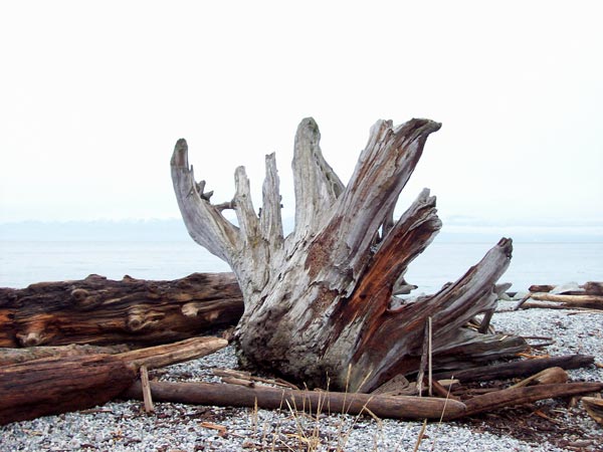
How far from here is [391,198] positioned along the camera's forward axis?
6188 millimetres

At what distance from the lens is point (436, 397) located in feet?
18.4

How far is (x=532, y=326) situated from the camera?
869 centimetres

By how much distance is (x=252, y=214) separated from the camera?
26.0ft

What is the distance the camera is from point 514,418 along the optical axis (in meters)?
5.45

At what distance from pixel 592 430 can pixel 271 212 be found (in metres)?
4.17

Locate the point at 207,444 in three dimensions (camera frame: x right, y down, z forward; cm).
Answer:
(-62, 144, 403)

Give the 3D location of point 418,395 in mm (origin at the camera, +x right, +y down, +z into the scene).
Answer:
(1070, 1547, 5609)

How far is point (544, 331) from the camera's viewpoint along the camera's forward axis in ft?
27.6

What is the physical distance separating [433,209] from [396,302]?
1.67 metres

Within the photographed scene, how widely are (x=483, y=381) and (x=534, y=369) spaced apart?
0.56 m

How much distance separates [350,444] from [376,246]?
99.5 inches

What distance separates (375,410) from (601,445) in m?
1.79

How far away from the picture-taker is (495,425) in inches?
205

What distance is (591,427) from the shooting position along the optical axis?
17.5ft

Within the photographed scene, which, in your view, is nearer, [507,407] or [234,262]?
[507,407]

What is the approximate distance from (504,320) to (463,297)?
10.1 feet

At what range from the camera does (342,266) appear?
5.99m

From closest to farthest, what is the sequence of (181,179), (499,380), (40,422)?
(40,422) → (499,380) → (181,179)

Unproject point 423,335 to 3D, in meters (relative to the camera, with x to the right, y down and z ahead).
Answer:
(1.26, 1.14, 6.34)

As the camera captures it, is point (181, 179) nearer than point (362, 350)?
No

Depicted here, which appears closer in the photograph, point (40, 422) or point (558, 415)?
point (40, 422)

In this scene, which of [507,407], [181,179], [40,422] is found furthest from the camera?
[181,179]
